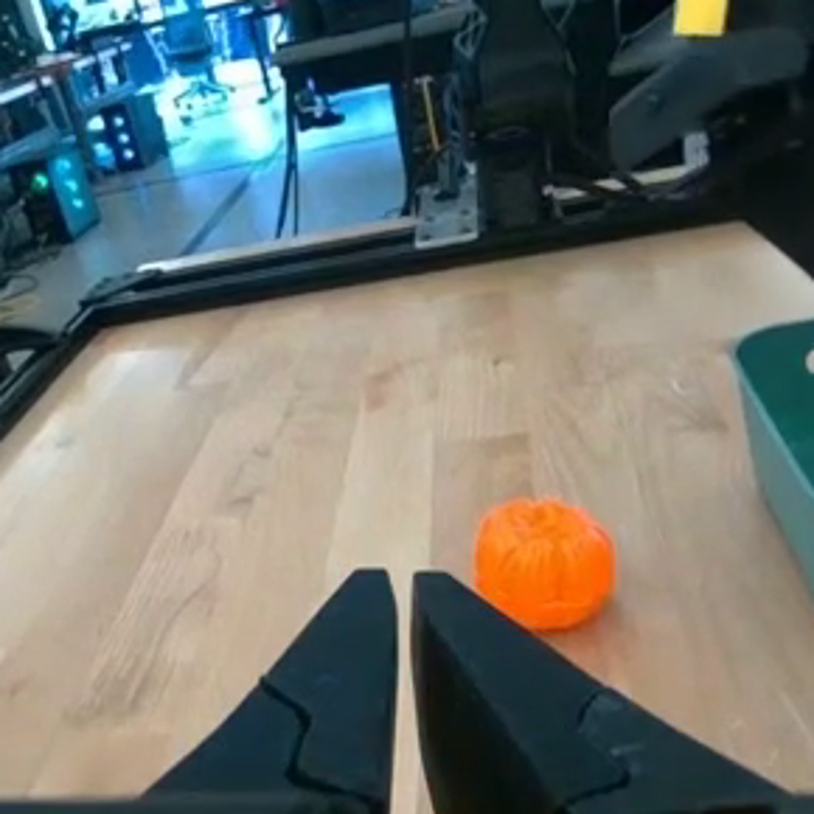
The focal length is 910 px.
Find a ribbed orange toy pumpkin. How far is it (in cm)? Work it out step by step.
Position in the image: (545, 551)
Edges: (475, 565), (616, 565)
Span in the image = 616 - 475 = 141 px
Actual span ≈ 5.0 cm
Distance from the camera = focal length × actual span / span in the image = 910 × 5.0 / 141 = 32.3 cm
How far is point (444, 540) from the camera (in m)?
0.411
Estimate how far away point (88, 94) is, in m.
4.532
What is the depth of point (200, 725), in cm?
34.3
